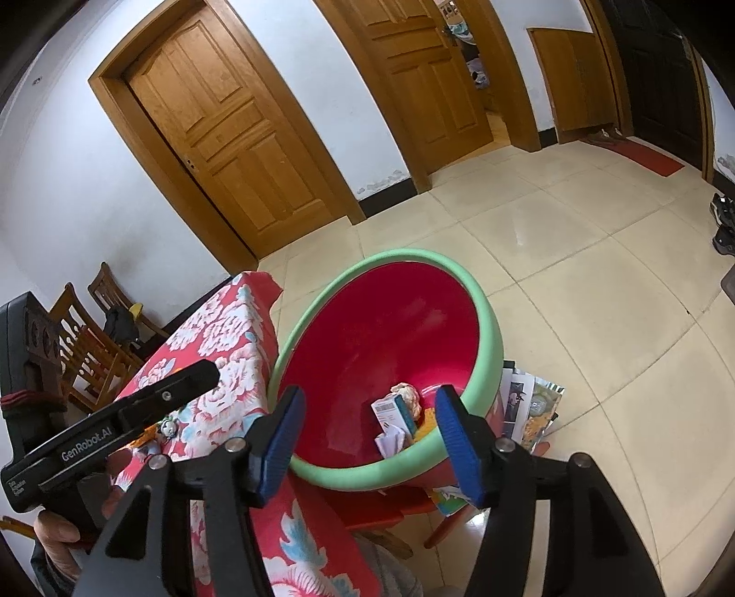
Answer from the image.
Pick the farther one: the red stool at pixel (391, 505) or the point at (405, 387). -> The point at (405, 387)
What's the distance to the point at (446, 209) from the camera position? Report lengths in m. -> ~1.359m
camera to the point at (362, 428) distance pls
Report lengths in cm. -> ~40.6cm
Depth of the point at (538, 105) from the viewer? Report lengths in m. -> ~1.191m
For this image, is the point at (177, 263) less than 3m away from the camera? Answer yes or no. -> Yes
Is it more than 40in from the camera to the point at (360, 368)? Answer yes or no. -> No
